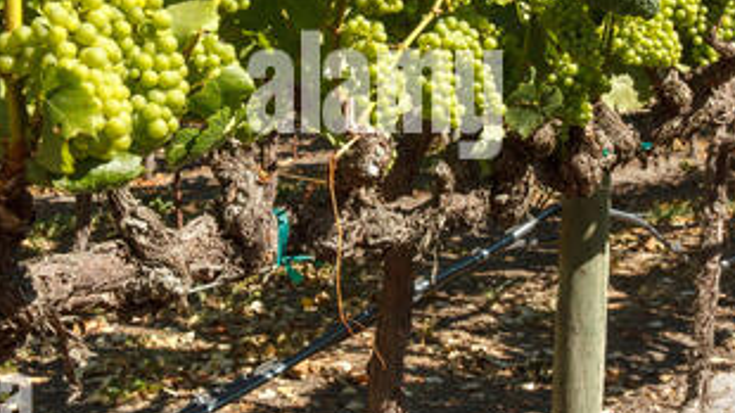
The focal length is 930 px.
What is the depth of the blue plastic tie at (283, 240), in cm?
185.4
